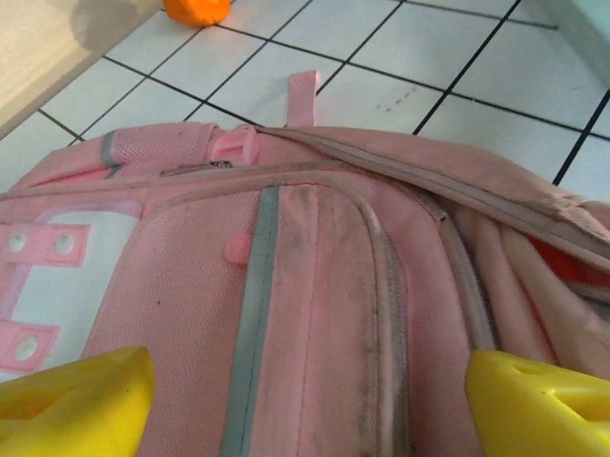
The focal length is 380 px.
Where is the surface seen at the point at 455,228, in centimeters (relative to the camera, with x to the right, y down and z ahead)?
(5.7, -0.1, 14.0)

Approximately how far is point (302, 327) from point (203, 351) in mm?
46

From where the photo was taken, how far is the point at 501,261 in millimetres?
123

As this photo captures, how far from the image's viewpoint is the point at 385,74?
32.7cm

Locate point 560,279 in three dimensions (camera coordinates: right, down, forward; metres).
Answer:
(0.077, 0.015, 0.111)

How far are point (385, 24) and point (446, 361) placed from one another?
1.133 ft

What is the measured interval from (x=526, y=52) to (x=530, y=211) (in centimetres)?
25.5

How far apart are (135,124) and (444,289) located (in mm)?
352

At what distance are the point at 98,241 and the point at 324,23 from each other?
31.1cm

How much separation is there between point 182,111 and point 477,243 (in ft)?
1.048

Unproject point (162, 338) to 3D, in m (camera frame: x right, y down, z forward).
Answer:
(-0.061, 0.046, 0.161)

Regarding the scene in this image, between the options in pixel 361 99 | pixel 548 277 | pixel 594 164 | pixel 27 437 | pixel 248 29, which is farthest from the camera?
pixel 248 29

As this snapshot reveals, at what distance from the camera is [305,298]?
0.138 meters

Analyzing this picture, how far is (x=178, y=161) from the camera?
0.785 ft

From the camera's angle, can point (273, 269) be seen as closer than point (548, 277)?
No

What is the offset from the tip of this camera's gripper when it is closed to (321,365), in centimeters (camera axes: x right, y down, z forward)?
(0.5, 1.1, 3.1)

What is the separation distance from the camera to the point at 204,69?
0.395 metres

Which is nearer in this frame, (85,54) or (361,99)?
(361,99)

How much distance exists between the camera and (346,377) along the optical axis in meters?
0.119

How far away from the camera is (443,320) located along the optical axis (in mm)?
124

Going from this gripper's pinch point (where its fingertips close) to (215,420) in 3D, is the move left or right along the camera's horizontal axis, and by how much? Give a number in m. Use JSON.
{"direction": "left", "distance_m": 0.033}

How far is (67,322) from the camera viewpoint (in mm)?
196

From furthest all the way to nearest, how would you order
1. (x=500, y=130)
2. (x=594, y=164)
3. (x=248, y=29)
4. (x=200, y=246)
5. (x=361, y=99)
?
(x=248, y=29), (x=361, y=99), (x=500, y=130), (x=594, y=164), (x=200, y=246)

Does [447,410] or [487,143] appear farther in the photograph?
[487,143]

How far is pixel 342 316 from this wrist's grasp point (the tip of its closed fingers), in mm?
38

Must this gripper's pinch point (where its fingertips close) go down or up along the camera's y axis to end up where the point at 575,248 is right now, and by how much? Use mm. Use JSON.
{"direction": "up", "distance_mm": 29}

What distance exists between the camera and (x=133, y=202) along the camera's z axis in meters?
0.223
